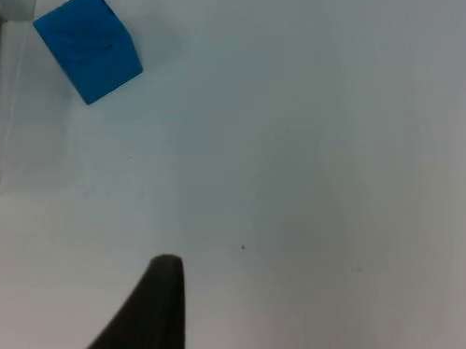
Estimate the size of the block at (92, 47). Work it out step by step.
Actual size ≈ 6.8 cm
Opposite edges: (63, 3), (119, 86)
Size in pixels = √((119 - 63)² + (86 - 3)²) = 100 px
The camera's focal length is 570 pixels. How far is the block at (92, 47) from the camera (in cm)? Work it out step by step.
Distance = focal length × actual size / size in pixels = 570 × 6.8 / 100 = 38.8 cm
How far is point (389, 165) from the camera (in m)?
0.39
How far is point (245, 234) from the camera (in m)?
0.38
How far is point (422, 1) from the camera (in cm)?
43.9
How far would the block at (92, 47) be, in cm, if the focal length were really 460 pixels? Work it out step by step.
Distance = focal length × actual size / size in pixels = 460 × 6.8 / 100 = 31.3 cm
